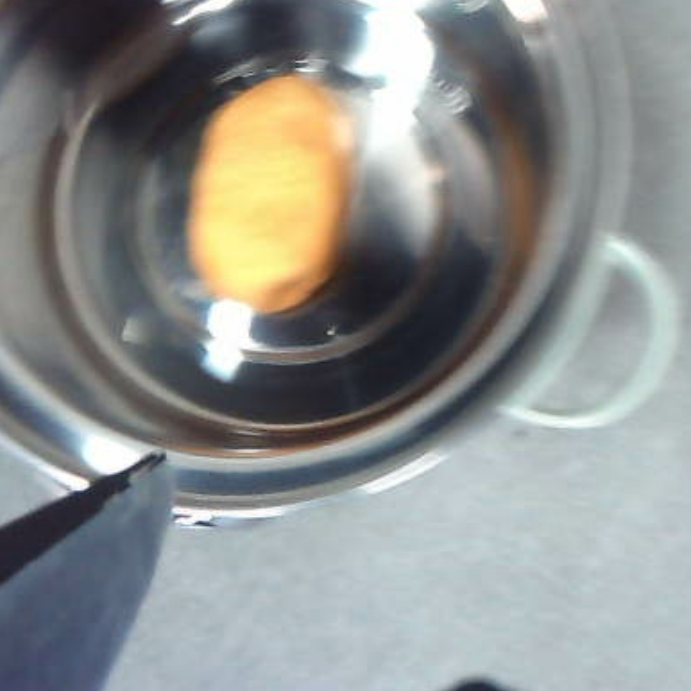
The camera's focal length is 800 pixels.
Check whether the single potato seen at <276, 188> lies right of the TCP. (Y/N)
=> N
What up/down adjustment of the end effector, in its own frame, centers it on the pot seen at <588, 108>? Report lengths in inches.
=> 1.6 in up
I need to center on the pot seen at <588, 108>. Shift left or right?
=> right
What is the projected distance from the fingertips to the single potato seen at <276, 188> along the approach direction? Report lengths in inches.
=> 6.6 in
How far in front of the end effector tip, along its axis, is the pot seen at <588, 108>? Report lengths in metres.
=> 0.169 m
